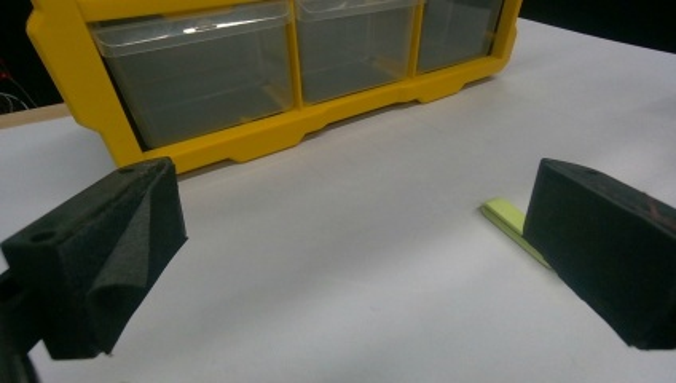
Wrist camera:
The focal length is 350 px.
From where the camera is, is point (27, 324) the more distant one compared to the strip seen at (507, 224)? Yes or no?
No

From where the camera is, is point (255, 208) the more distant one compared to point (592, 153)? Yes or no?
No

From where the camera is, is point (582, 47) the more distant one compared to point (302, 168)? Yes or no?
Yes

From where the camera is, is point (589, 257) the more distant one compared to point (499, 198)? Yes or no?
No

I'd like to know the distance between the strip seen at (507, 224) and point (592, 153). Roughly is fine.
Roughly 14 centimetres

